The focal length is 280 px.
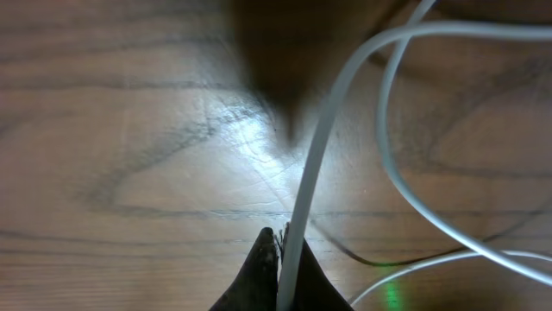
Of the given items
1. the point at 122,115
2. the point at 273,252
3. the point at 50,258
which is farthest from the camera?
the point at 50,258

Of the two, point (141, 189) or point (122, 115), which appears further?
point (141, 189)

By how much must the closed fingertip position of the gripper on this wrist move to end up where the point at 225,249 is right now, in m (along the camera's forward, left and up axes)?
(0.053, 0.025, -0.015)

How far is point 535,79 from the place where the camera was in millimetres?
90

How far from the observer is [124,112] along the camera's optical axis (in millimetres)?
104

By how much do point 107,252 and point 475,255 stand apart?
19.6cm

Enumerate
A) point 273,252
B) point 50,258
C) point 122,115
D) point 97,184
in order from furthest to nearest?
point 50,258
point 97,184
point 122,115
point 273,252

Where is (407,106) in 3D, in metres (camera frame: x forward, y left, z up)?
(0.097, -0.047, 0.017)

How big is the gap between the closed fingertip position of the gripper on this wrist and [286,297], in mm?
37

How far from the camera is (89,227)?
5.63 inches

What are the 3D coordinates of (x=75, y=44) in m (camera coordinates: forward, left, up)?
(0.091, 0.065, 0.036)

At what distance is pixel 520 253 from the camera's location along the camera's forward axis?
13.8 cm

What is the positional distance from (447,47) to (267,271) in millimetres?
85

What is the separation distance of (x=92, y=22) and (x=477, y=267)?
202 millimetres

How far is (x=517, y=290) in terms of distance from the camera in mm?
156

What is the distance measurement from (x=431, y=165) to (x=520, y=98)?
0.04 metres

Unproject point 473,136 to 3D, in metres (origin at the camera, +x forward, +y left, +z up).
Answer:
(0.103, -0.074, 0.007)

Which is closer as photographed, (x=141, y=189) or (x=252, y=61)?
(x=252, y=61)

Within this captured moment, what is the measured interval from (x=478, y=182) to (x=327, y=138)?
68 mm

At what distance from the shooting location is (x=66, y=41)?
0.297ft

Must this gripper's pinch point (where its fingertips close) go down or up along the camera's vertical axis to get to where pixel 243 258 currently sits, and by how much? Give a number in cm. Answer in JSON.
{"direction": "down", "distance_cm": 2.2}

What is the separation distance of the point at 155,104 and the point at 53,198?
3.14 inches

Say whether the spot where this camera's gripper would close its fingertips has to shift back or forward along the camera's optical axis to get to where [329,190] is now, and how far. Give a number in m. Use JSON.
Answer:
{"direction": "forward", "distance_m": 0.026}

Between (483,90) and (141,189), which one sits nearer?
(483,90)

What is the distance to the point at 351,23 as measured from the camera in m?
0.08

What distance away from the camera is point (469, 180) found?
0.375 feet

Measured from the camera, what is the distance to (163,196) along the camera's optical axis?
12.8cm
